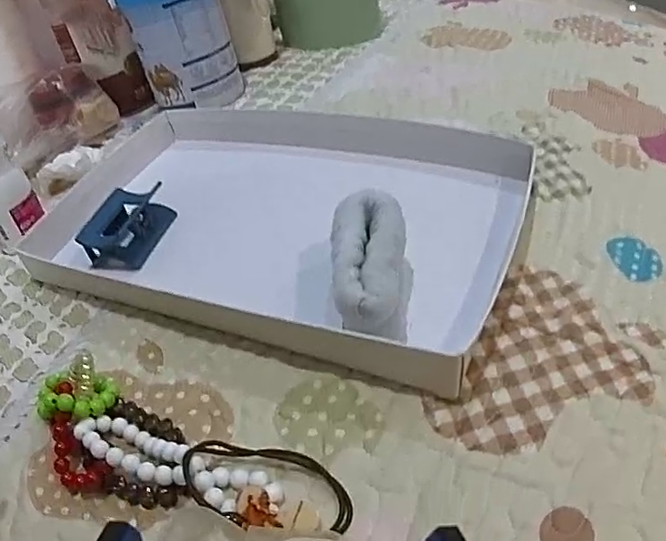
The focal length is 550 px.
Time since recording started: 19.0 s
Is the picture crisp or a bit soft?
A bit soft
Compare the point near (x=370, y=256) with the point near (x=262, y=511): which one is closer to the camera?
The point near (x=262, y=511)
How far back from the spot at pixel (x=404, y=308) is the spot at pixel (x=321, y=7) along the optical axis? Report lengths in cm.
31.2 centimeters
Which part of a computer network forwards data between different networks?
A router
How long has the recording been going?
19.0 s
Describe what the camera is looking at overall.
A shallow white box sits on a patterned, quilted cloth, with a dark blue plastic item and a soft-looking grey roll inside it. Strings of colourful beads and a dark cord lie in front of it. Various containers and packages are grouped behind it.
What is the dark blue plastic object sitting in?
The shallow white box
